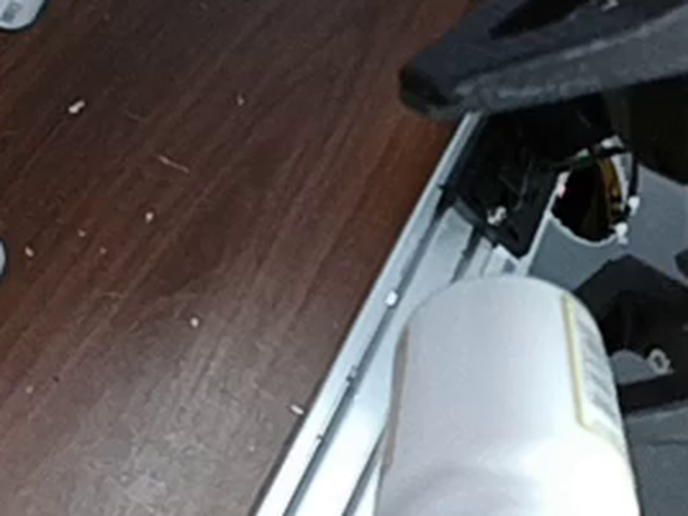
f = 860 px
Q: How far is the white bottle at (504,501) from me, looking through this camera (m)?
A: 0.090 meters
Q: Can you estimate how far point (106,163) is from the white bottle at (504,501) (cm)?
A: 35.5 centimeters
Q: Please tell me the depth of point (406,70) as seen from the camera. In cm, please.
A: 13.0 centimeters
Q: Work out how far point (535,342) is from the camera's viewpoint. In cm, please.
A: 11.2 centimeters
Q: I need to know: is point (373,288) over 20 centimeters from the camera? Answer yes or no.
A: Yes
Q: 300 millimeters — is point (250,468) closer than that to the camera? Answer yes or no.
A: No
